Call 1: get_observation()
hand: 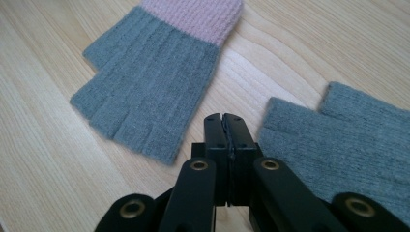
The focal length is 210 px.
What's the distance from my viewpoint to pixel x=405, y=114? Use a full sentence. From the look of it, pixel x=405, y=114 is 15.4 cm from the camera.
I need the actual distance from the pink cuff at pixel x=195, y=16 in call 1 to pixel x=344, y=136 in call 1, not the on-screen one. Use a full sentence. In the real scene, the pink cuff at pixel x=195, y=16 in call 1 and pixel x=344, y=136 in call 1 are separated by 15.3 cm, point to point.
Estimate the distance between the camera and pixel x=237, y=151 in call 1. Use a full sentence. The range from the camera to pixel x=237, y=151 in call 1 is 7.5 cm.
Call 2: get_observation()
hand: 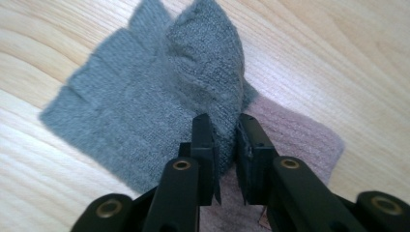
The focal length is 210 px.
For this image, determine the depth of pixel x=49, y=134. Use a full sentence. The distance between the lens and pixel x=49, y=134 is 11.4 cm.
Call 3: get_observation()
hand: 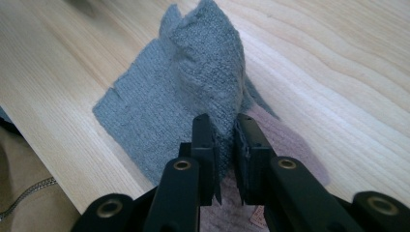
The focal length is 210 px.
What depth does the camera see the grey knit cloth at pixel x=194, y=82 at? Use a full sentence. Measured from the camera, the grey knit cloth at pixel x=194, y=82 is 10.5 cm away.
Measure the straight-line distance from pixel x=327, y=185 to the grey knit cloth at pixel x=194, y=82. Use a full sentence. The distance of pixel x=327, y=185 from the grey knit cloth at pixel x=194, y=82 is about 12.2 cm.
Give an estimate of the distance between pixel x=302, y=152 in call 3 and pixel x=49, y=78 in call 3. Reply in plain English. Straight-line distance, pixel x=302, y=152 in call 3 to pixel x=49, y=78 in call 3: 23.2 cm.
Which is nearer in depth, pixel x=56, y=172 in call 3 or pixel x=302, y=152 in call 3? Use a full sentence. Pixel x=56, y=172 in call 3 and pixel x=302, y=152 in call 3 differ in depth, and the closer of them is pixel x=302, y=152 in call 3.
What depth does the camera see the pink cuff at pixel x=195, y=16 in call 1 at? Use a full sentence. The depth at the pink cuff at pixel x=195, y=16 in call 1 is 18.7 cm.
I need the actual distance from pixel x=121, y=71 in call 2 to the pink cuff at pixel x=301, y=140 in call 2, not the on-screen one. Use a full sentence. The segment joining pixel x=121, y=71 in call 2 and the pink cuff at pixel x=301, y=140 in call 2 has a length of 10.5 cm.
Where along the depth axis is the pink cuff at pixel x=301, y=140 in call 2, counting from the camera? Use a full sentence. Looking through the camera, the pink cuff at pixel x=301, y=140 in call 2 is about 12.2 cm away.
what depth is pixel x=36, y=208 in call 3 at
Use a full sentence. The distance from the camera to pixel x=36, y=208 in call 3 is 18.1 cm.
